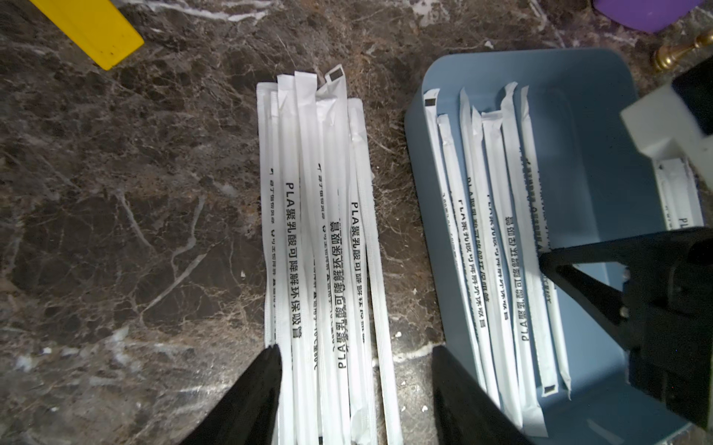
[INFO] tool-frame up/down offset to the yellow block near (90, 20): up by 117 mm
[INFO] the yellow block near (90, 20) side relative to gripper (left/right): left
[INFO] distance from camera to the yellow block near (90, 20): 139 mm
